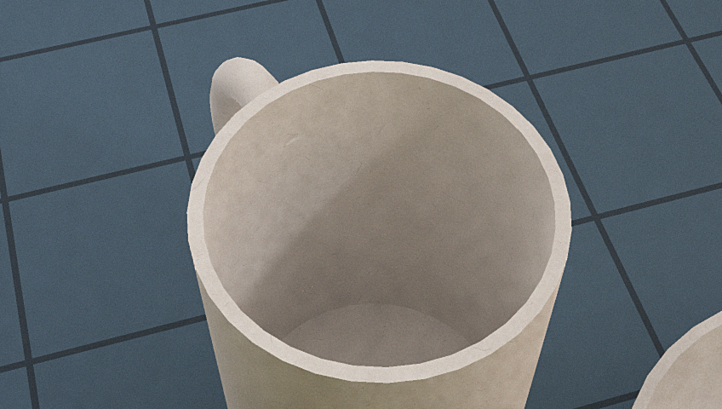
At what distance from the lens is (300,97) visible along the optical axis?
9.47 inches

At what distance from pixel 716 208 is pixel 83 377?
189 millimetres

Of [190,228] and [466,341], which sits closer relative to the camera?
[190,228]

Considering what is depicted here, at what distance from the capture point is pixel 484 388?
0.710 feet

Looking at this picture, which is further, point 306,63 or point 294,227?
point 306,63

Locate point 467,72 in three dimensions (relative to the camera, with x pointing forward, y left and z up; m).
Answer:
(0.374, -0.034, 0.043)

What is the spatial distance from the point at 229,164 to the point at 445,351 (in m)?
0.105

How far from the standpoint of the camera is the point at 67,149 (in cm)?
35.7

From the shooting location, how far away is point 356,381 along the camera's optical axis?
0.660 ft

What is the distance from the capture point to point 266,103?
235mm

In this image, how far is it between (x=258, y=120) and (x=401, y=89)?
0.103ft

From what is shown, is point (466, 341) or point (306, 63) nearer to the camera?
point (466, 341)

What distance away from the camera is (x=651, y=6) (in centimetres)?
39.0

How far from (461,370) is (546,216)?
0.043m

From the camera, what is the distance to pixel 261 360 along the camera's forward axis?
0.210m

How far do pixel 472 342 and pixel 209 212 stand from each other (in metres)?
0.109

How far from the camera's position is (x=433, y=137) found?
0.835ft

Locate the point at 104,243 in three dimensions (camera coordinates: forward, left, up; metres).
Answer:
(0.338, 0.075, -0.011)

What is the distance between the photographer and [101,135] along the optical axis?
36.0 cm

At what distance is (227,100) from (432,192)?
5.3 cm

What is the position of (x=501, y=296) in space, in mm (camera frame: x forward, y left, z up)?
(279, -34, -22)

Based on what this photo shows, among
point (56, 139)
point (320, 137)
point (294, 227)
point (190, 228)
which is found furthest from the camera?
point (56, 139)

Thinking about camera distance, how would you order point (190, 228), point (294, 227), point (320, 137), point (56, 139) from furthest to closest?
point (56, 139) > point (294, 227) > point (320, 137) > point (190, 228)
